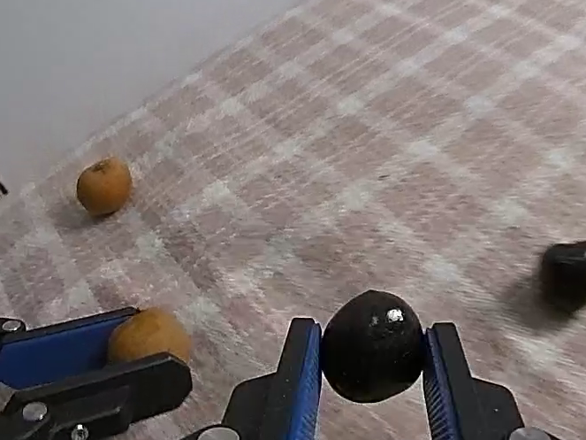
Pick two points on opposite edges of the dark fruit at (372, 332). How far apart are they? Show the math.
True size ≈ 2.6 cm
Opposite edges: (372, 290), (372, 402)
Apparent size = 402 - 290 = 112 px
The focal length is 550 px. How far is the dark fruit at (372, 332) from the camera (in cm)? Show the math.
Distance = focal length · true size / apparent size = 550 · 2.6 / 112 = 12.8 cm
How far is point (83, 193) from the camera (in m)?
0.232
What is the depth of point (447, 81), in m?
0.269
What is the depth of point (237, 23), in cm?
34.7
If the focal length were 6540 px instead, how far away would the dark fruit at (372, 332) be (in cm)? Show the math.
Distance = focal length · true size / apparent size = 6540 · 2.6 / 112 = 151.8 cm
